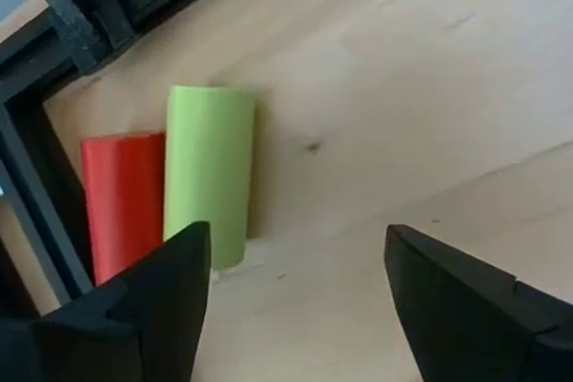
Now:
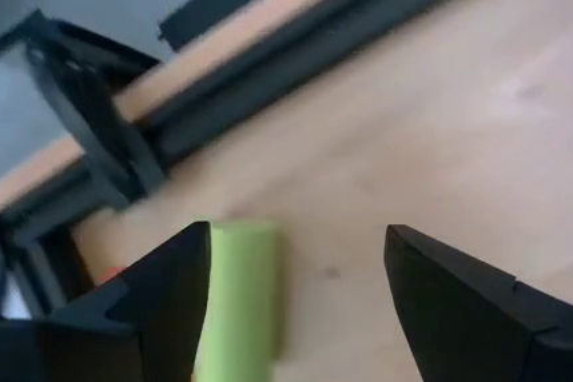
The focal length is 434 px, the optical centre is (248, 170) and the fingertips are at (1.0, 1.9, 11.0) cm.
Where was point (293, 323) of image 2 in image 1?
[269, 199]
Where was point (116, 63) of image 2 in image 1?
out of view
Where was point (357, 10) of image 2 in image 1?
out of view
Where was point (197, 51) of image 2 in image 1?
out of view
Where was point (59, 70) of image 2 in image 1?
out of view
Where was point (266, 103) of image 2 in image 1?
out of view
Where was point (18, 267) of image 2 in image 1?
out of view
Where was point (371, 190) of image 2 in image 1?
[362, 55]
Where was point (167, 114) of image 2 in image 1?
out of view
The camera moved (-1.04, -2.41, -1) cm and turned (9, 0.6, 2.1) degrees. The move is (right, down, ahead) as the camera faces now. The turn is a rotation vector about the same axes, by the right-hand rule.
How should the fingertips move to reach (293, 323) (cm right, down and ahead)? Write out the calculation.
In image 1: (269, 199)
Lens distortion: small
With the camera's turn undone = (269, 199) rotated by (-9, -0.6, -2.1) degrees = (267, 268)
Shift in y = 268 - 323 = -55 px
Pixels from centre = 268 - 170 = 98 px
Depth = (focal length * move down - pixels from centre * move ahead) / shift = (434 * (-2.41) - 98 * (-1)) / (-55) = (-1045.94 - (-98)) / (-55) = -947.94 / (-55) = 17.2 cm
Right of the camera = (x - centre x) * depth / focal length = (293 - 248) * 17.2 / 434 = 1.8 cm
Down from the camera = (y - centre y) * depth / focal length = (323 - 170) * 17.2 / 434 = 6.1 cm
From the fingertips = (right, down, depth) - fingertips = (1.8, 6.1, 17.2) - (1.0, 1.9, 11.0) = (0.8, 4.2, 6.2) cm
If I closed now, would that point be between the fingertips? no
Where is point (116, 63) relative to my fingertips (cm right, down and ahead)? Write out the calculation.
In image 1: out of view, so can't triangulate
Estimated depth ~ 17.4 cm
Right of the camera = (x - centre x) * depth / focal length = (116 - 248) * 17.4 / 434 = -5.3 cm
Down from the camera = (y - centre y) * depth / focal length = (63 - 170) * 17.4 / 434 = -4.3 cm
From the fingertips = (right, down, depth) - fingertips = (-5.3, -4.3, 17.4) - (1.0, 1.9, 11.0) = (-6.3, -6.2, 6.4) cm
If I closed now, would that point be between the fingertips? no
